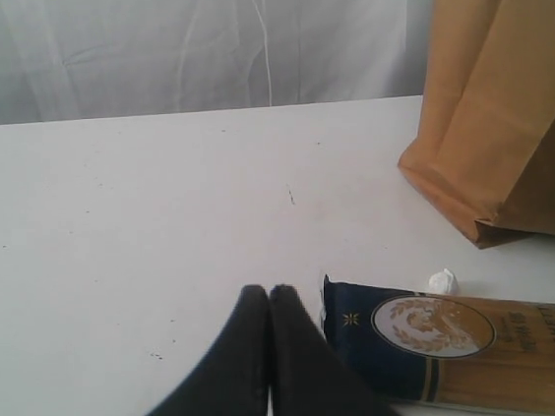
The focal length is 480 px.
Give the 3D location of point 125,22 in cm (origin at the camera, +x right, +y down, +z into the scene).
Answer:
(-22.3, -27.2, 69.8)

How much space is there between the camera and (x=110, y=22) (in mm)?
695

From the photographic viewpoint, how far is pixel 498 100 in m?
0.367

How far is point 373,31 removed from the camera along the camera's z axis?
30.02 inches

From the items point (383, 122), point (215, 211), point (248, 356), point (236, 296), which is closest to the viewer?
point (248, 356)

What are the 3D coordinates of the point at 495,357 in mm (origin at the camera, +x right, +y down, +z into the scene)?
(129, 88, 298)

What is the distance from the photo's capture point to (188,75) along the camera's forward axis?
2.473ft

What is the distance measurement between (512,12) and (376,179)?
23.4 cm

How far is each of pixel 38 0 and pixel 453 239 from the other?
0.626m

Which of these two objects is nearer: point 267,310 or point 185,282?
point 267,310

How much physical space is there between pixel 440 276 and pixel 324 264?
0.092 m

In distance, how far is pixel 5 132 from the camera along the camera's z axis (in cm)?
67.0

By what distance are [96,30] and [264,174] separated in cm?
36.4

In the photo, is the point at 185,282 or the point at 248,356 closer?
the point at 248,356

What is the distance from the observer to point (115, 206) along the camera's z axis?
1.632 feet

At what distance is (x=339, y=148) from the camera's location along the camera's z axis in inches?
23.94

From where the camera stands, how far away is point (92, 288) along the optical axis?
39.1 cm
